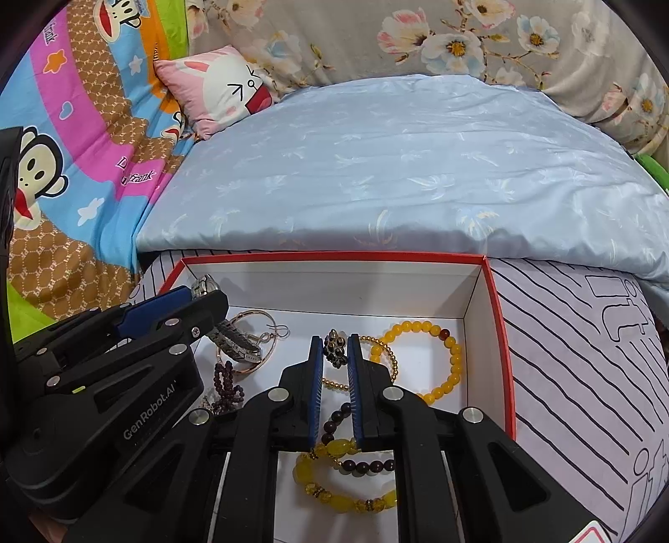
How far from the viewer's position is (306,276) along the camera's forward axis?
17.5cm

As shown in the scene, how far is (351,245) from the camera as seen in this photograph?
225 mm

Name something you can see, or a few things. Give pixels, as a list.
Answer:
- small dark flower-shaped ornament (337, 353)
- gold bead chain (387, 349)
- yellow bead bracelet (441, 364)
- yellow glass bracelet (335, 485)

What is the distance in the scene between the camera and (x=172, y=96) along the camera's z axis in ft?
1.76

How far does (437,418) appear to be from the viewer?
67 mm

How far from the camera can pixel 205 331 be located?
0.12 metres

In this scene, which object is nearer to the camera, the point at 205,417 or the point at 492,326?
the point at 205,417

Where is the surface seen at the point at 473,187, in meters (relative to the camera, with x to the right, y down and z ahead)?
(0.141, -0.095, 0.225)

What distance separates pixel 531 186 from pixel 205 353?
0.38 meters

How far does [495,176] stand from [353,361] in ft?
0.88

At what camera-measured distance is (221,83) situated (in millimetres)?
563

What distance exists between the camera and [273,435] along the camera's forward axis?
6.0 cm

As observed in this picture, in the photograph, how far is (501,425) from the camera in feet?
0.27

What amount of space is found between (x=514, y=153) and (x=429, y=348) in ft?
1.06

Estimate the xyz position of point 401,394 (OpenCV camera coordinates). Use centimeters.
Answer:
(2.0, 3.5, 7.3)

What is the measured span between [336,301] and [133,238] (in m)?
0.35

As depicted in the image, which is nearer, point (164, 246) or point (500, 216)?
point (500, 216)

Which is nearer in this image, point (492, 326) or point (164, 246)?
point (492, 326)
